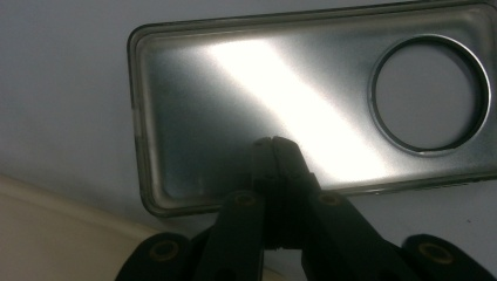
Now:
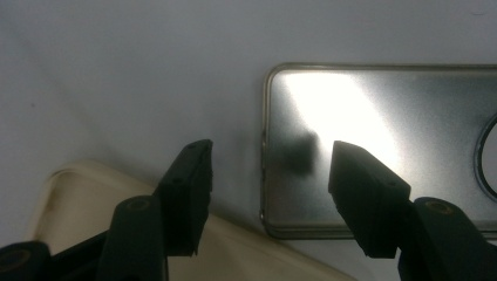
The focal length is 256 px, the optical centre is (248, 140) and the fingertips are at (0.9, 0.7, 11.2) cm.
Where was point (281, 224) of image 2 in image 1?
[169, 201]
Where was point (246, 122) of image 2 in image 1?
[122, 99]
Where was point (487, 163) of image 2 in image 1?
[383, 108]
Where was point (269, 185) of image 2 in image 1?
[145, 154]
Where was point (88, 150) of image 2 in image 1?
out of view
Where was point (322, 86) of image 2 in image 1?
[199, 49]
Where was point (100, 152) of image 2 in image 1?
out of view
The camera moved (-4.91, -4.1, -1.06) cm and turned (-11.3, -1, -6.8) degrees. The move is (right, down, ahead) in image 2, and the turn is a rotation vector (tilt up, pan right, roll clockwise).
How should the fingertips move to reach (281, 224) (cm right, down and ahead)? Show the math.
In image 1: (169, 201)
Lens distortion: small
With the camera's turn undone = (169, 201) rotated by (11.3, 1, 6.8) degrees = (172, 140)
Parallax in x = 172 - 281 = -109 px
Pixels from centre = 172 - 248 = -76 px
Depth = (focal length * move right - pixels from centre * move ahead) / parallax = (256 * (-4.91) - (-76) * (-1.06)) / (-109) = (-1256.96 - 80.56) / (-109) = -1337.52 / (-109) = 12.3 cm
Right of the camera = (x - centre x) * depth / focal length = (281 - 248) * 12.3 / 256 = 1.6 cm
Down from the camera = (y - centre y) * depth / focal length = (224 - 140) * 12.3 / 256 = 4.0 cm
From the fingertips = (right, down, depth) - fingertips = (1.6, 4.0, 12.3) - (0.9, 0.7, 11.2) = (0.7, 3.3, 1.1) cm
Between the fingers? no
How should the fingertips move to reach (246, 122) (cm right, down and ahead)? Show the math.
In image 1: (122, 99)
Lens distortion: small
With the camera's turn undone = (122, 99) rotated by (11.3, 1, 6.8) degrees = (129, 30)
Parallax in x = 129 - 246 = -117 px
Pixels from centre = 129 - 248 = -119 px
Depth = (focal length * move right - pixels from centre * move ahead) / parallax = (256 * (-4.91) - (-119) * (-1.06)) / (-117) = (-1256.96 - 126.14) / (-117) = -1383.1 / (-117) = 11.8 cm
Right of the camera = (x - centre x) * depth / focal length = (246 - 248) * 11.8 / 256 = -0.1 cm
Down from the camera = (y - centre y) * depth / focal length = (122 - 140) * 11.8 / 256 = -0.8 cm
From the fingertips = (right, down, depth) - fingertips = (-0.1, -0.8, 11.8) - (0.9, 0.7, 11.2) = (-1.0, -1.5, 0.6) cm
Between the fingers? maybe
